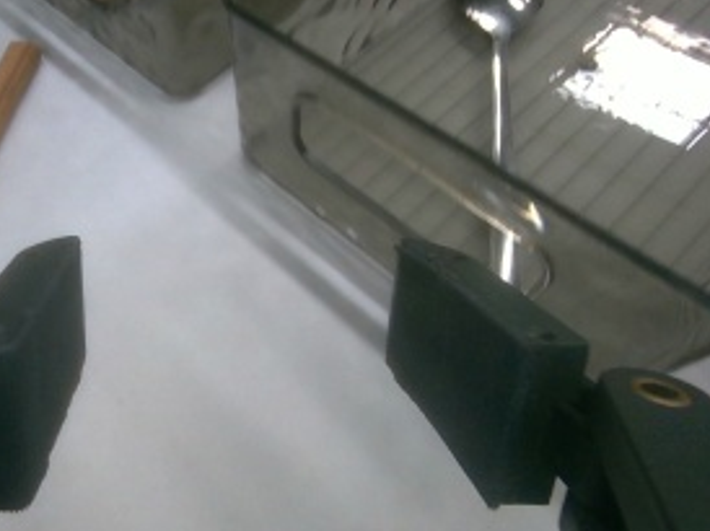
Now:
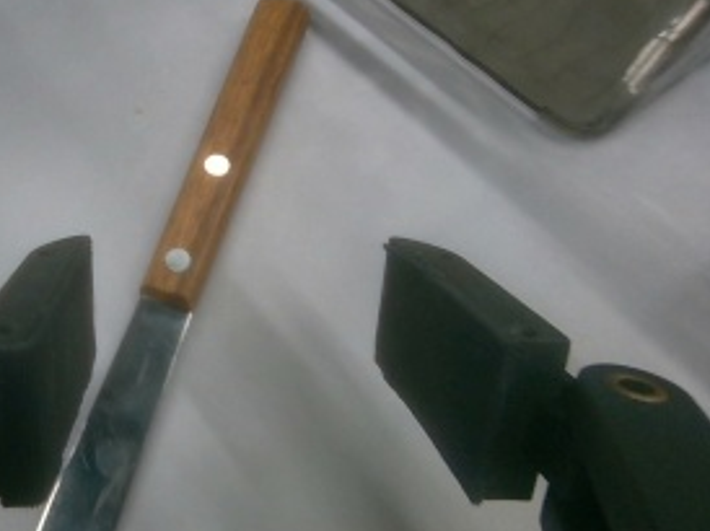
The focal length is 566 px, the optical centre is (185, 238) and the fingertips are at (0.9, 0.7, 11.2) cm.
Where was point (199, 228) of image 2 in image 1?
out of view
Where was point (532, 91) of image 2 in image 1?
[155, 77]
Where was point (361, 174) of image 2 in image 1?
[63, 135]
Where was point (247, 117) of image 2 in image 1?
out of view
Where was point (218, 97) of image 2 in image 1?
out of view
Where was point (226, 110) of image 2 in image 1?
out of view
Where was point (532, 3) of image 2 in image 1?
[133, 28]
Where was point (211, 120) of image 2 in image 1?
out of view
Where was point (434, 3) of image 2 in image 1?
[105, 35]
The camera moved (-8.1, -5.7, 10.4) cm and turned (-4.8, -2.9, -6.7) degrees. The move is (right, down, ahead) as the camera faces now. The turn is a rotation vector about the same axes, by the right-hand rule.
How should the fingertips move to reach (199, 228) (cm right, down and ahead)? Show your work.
Same point in image 1: out of view, so can't triangulate
Depth ≈ 13.4 cm
Right of the camera = (x − centre x) × depth ÷ focal length = (199 − 185) × 13.4 ÷ 566 = 0.3 cm
Down from the camera = (y − centre y) × depth ÷ focal length = (228 − 238) × 13.4 ÷ 566 = -0.2 cm
From the fingertips = (right, down, depth) − fingertips = (0.3, -0.2, 13.4) − (0.9, 0.7, 11.2) = (-0.6, -0.9, 2.2) cm
Between the fingers? no
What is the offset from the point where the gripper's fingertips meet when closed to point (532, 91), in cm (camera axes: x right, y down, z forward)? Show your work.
Same point in image 1: (155, 77)
Lens distortion: small
Without the rotation = (155, 77) rotated by (4.8, 2.9, 6.7) degrees = (206, 24)
Shift in x = 206 − 532 = -326 px
Pixels from centre = 206 − 185 = 21 px
Depth = (focal length × move right − pixels from centre × move ahead) ÷ shift = (566 × (-8.1) − 21 × 10.4) ÷ (-326) = (-4584.6 − 218.4) ÷ (-326) = -4803 ÷ (-326) = 14.7 cm
Right of the camera = (x − centre x) × depth ÷ focal length = (532 − 185) × 14.7 ÷ 566 = 9.0 cm
Down from the camera = (y − centre y) × depth ÷ focal length = (91 − 238) × 14.7 ÷ 566 = -3.8 cm
From the fingertips = (right, down, depth) − fingertips = (9.0, -3.8, 14.7) − (0.9, 0.7, 11.2) = (8.1, -4.5, 3.5) cm
Between the fingers? no
